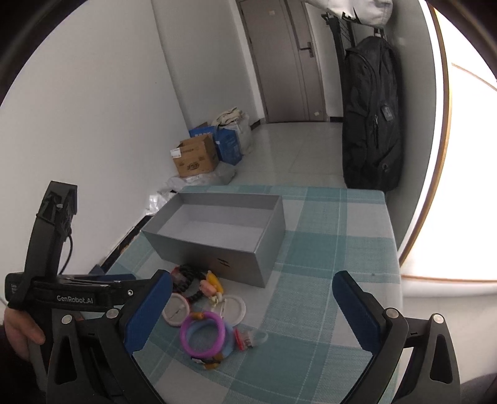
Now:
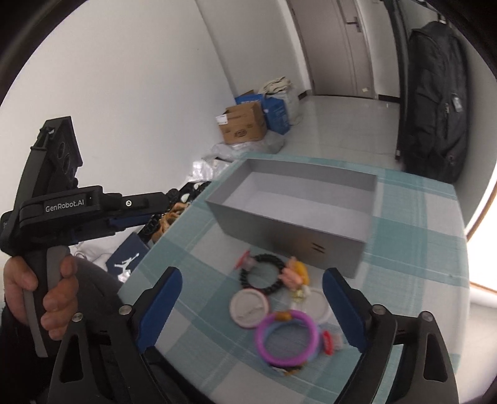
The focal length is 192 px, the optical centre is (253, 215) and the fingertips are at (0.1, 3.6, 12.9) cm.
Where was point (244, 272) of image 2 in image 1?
[173, 285]
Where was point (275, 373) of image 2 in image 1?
[199, 367]
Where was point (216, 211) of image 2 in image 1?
[151, 239]
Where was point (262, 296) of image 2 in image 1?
[185, 300]
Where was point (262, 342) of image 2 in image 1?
[184, 338]
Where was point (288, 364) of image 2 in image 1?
[203, 356]
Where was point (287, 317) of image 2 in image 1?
[200, 316]
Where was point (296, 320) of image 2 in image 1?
[210, 320]
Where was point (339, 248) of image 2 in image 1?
[239, 261]
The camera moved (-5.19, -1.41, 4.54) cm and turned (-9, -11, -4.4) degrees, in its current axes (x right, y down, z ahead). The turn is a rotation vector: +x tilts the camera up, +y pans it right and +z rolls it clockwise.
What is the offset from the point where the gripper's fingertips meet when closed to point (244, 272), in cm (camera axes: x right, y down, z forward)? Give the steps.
Same point in image 1: (173, 285)
Lens distortion: too large to triangulate
Depth ≈ 20.6 cm
Right of the camera ≈ -1.0 cm
Down from the camera ≈ 6.3 cm
From the fingertips = (right, down, depth) − fingertips = (-1.0, 6.3, 20.6) − (0.1, 3.6, 12.9) = (-1.1, 2.7, 7.7) cm
Would the fingertips close on that exact spot? no
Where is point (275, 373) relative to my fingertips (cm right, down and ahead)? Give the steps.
Same point in image 1: (199, 367)
Lens distortion: large, but it mostly cancels out here
With the camera's turn undone = (199, 367) rotated by (9, 11, 4.4) degrees = (232, 316)
Parallax in y = 316 − 373 = -57 px
Pixels from centre = 316 − 215 = 101 px
Depth = (focal length × move down − pixels from centre × move ahead) / parallax = (192 × (-1.41) − 101 × 4.54) / (-57) = (-270.72 − 458.54) / (-57) = -729.26 / (-57) = 12.8 cm
Right of the camera ≈ 2.0 cm
Down from the camera ≈ 14.1 cm
From the fingertips = (right, down, depth) − fingertips = (2.0, 14.1, 12.8) − (0.1, 3.6, 12.9) = (1.9, 10.5, -0.1) cm
Would the fingertips close on that exact spot? no
